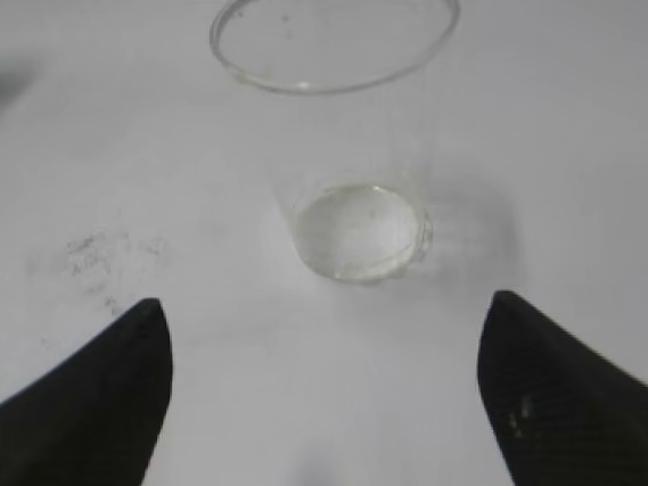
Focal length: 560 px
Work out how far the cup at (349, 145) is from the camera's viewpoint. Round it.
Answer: 6 inches.
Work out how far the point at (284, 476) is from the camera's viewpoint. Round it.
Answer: 7 inches.
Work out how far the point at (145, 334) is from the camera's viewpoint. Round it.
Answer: 4 inches.
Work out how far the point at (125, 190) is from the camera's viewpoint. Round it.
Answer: 10 inches.
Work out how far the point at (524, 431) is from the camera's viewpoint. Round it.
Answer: 4 inches.
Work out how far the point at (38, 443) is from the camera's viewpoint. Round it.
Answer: 3 inches.
